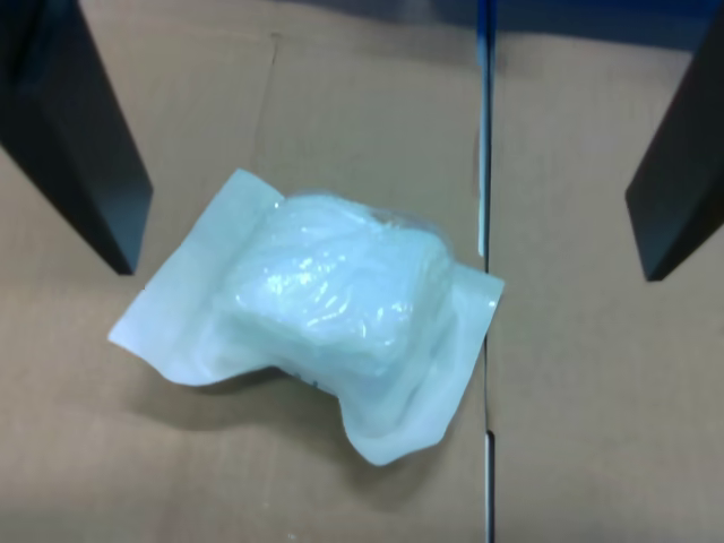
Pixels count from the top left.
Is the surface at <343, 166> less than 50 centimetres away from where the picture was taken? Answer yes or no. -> yes
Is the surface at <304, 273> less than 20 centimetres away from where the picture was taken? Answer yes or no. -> yes
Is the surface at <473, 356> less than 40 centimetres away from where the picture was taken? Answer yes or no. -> yes
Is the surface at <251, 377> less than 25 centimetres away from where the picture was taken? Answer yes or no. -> yes
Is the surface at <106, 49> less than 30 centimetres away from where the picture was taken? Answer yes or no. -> yes
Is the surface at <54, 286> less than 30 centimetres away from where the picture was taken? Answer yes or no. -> yes
